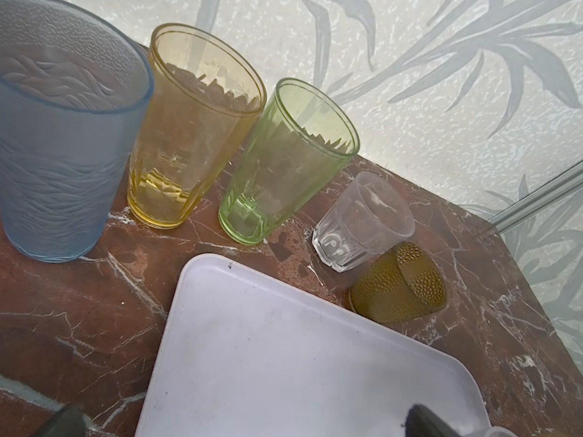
<question>Stretching a string straight from the camera to each, which of the dimpled amber tumbler at 399,291 or the tall grey-blue tumbler at 61,79 needs more string?
A: the dimpled amber tumbler B: the tall grey-blue tumbler</question>
<answer>A</answer>
<question>If a person has spotted the tall grey-blue tumbler at 61,79, is looking rightward in the picture the right advice for finding the dimpled amber tumbler at 399,291?
A: no B: yes</question>
<answer>B</answer>
<question>Rotate this image 180 degrees: would the tall grey-blue tumbler at 61,79 then appear lower than the dimpled amber tumbler at 399,291?
A: no B: yes</question>
<answer>B</answer>
<question>Fill the blank with right or left so the sentence is correct for the camera view: 'The gripper is not to the ___ of the tall grey-blue tumbler at 61,79.'
A: right B: left</question>
<answer>B</answer>
<question>If this image loads line by line from the bottom up, which of the dimpled amber tumbler at 399,291 or the tall grey-blue tumbler at 61,79 appears on screen first?
A: the tall grey-blue tumbler B: the dimpled amber tumbler</question>
<answer>B</answer>
